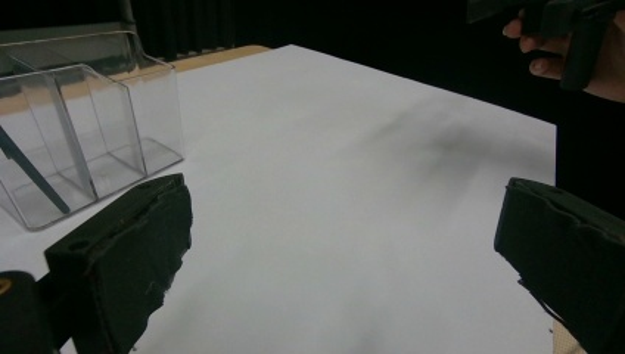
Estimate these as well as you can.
[request] What's the depth of the point at (x=264, y=304) in this frame?
[reply] 19.1cm
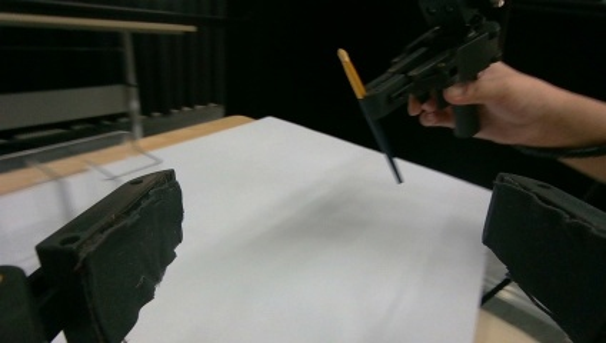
[request] What's the depth of the point at (x=92, y=100) in this frame?
[reply] 157.8cm
